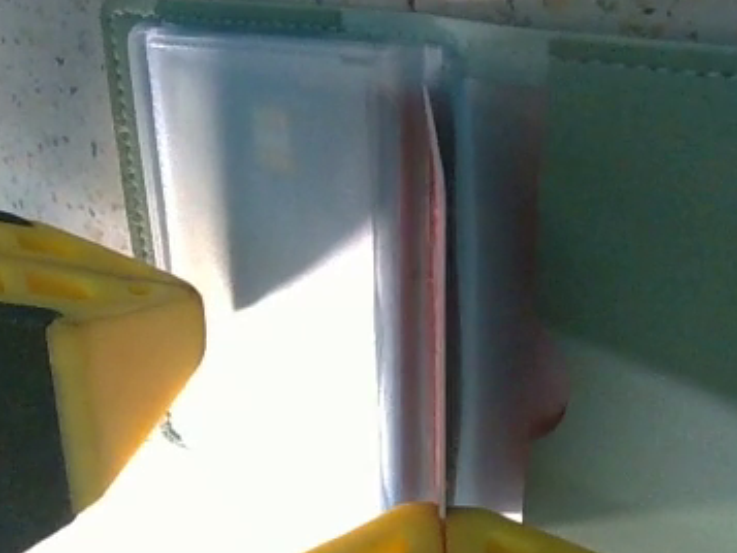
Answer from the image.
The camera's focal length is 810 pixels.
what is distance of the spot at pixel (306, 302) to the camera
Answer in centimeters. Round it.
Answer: Maybe 16 centimeters.
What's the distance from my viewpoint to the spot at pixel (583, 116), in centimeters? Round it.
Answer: Estimated at 11 centimeters.
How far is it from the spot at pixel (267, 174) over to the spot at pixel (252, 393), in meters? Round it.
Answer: Roughly 0.05 meters in a straight line.
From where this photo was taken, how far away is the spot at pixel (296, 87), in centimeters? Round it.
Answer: I'd say 14 centimeters.
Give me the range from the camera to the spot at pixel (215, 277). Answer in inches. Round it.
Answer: It's 7 inches away.
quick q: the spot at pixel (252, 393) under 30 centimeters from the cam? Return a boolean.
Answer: true
